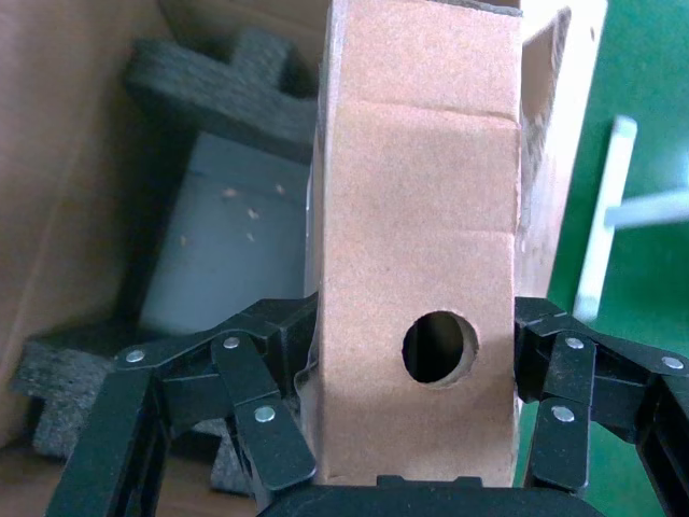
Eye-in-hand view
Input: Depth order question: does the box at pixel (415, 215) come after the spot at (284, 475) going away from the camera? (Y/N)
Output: Y
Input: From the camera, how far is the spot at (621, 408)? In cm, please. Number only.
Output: 10.5
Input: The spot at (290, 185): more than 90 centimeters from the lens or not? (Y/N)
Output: N
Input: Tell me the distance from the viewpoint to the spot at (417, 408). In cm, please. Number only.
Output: 11.6
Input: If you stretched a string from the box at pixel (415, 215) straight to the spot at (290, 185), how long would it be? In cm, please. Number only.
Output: 37.8
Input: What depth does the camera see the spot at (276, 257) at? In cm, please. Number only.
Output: 48.9
